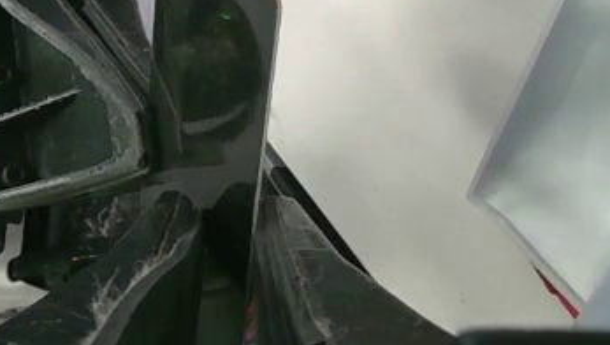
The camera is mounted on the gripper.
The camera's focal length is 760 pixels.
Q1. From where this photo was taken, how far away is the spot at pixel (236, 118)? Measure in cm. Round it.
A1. 13 centimetres

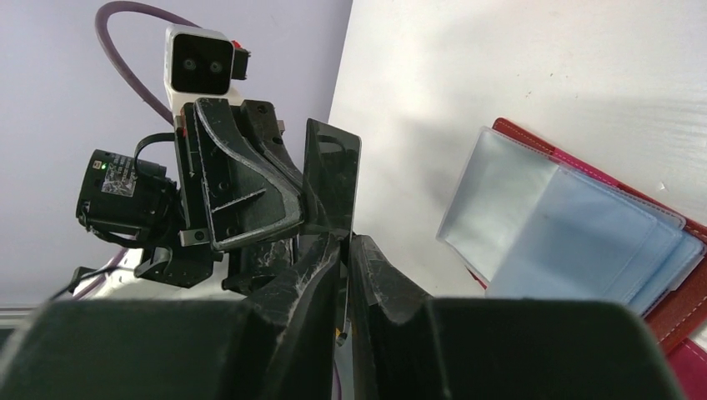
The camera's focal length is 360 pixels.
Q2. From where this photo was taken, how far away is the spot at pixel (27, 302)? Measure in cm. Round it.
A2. 65 centimetres

